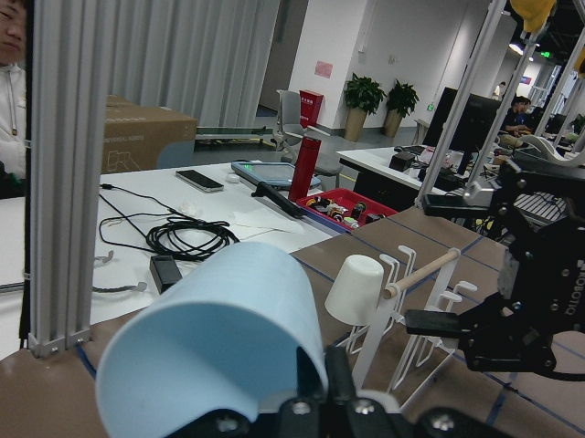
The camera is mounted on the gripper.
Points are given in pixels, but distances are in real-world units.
Distance of the spot at pixel 377,415 relative to the spot at pixel 5,132? Reply in plain English. -> The distance is about 1460 mm.
Does the spot at pixel 361,291 fall at a range of less than 1000 mm from the camera? Answer yes or no. -> yes
I want to know how far the spot at pixel 148,292 is from the camera. Reply in plain English. -> Estimated at 799 mm.
